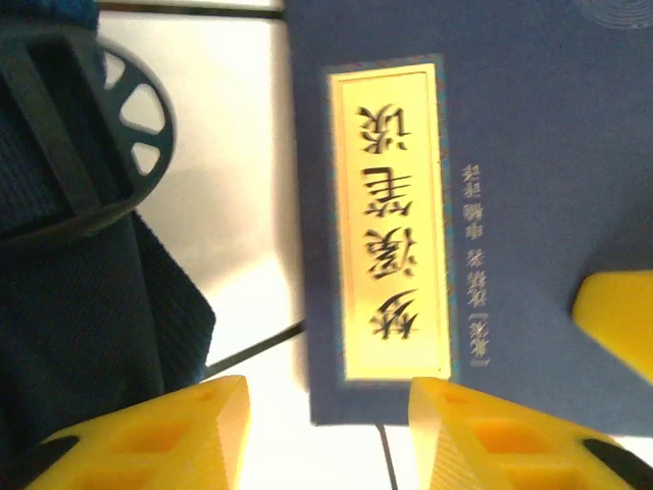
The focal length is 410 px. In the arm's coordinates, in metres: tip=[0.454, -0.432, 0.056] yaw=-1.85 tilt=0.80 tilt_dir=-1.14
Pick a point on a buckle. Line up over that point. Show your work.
Buckle: at (31, 43)
Going straight down, the gripper lands at: (252, 361)
Error right in the picture ~ -0.057 m
Error up in the picture ~ 0.064 m
Picture right, in the arm's axes = (cos(yaw), sin(yaw)) = (cos(-1.85), sin(-1.85)) = (-0.276, -0.961)
Picture up, in the arm's axes = (-sin(yaw), cos(yaw)) = (0.961, -0.276)
Move = error right * picture right + error up * picture up = -0.057 * (-0.276, -0.961) + 0.064 * (0.961, -0.276) = (0.077, 0.037) m
Target = tip + move = (0.454, -0.432) + (0.077, 0.037) = (0.531, -0.395) m
Length of the move = sqrt(0.077**2 + 0.037**2) = 0.085 m
Already lined up (within 0.02 m)? 0.085 >= 0.02, so no
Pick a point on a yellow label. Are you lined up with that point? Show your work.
Yellow label: at (384, 109)
Going straight down, the gripper lands at: (252, 361)
Error right in the picture ~ 0.031 m
Error up in the picture ~ 0.077 m
Picture right, in the arm's axes = (cos(yaw), sin(yaw)) = (cos(-1.85), sin(-1.85)) = (-0.276, -0.961)
Picture up, in the arm's axes = (-sin(yaw), cos(yaw)) = (0.961, -0.276)
Move = error right * picture right + error up * picture up = 0.031 * (-0.276, -0.961) + 0.077 * (0.961, -0.276) = (0.065, -0.051) m
Target = tip + move = (0.454, -0.432) + (0.065, -0.051) = (0.519, -0.483) m
Length of the move = sqrt(0.065**2 + (-0.051)**2) = 0.083 m
Lined up (within 0.02 m)? 0.083 >= 0.02, so no
